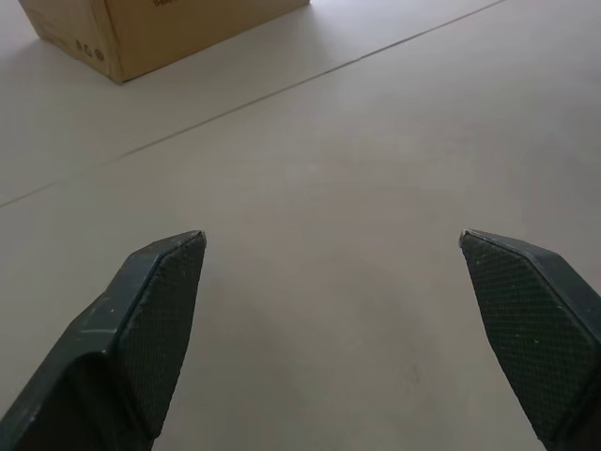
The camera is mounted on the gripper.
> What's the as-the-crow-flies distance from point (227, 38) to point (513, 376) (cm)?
My estimate is 32.5 cm.
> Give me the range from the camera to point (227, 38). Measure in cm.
Close to 31.4 cm.
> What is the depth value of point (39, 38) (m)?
Looks like 0.334 m.
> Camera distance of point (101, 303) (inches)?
About 2.4 in from the camera.
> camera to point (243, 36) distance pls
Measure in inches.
Its depth is about 13.0 in.
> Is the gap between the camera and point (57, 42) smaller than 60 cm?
yes
